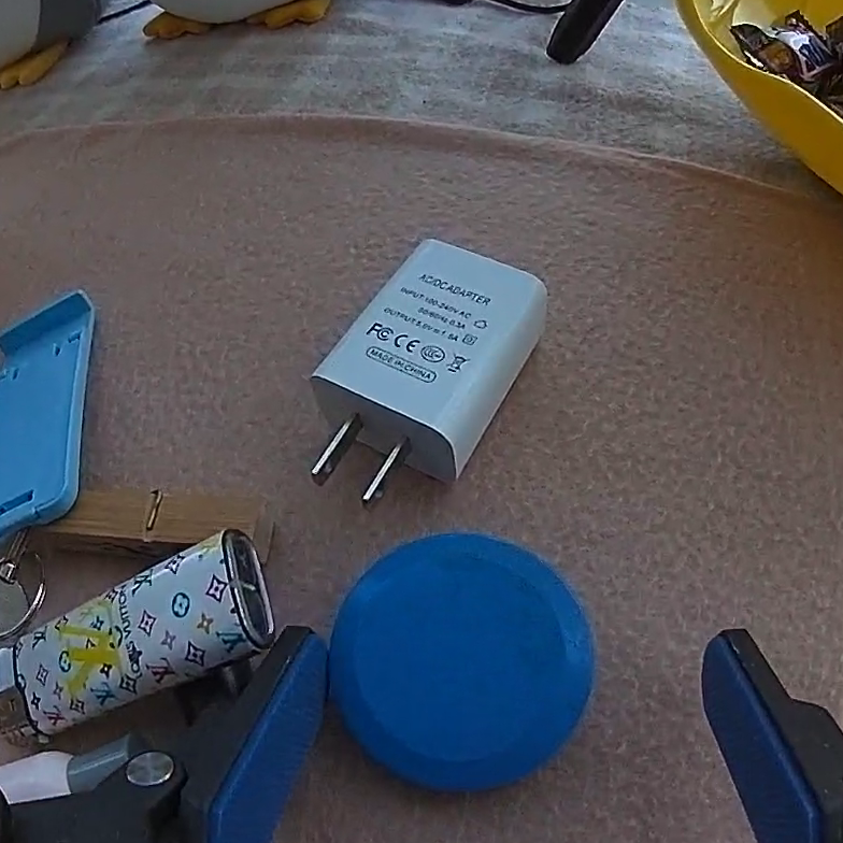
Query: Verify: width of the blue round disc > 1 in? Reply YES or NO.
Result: YES.
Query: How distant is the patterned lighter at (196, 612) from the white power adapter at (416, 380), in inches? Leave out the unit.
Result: 2.5
